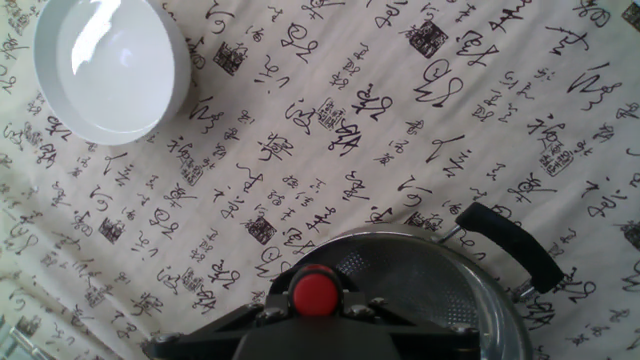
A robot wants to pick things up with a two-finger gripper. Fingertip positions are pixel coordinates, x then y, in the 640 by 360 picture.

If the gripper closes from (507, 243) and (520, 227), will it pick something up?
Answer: No

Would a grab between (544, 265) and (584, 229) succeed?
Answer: No

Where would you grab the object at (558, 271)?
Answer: [[496, 251], [532, 215]]

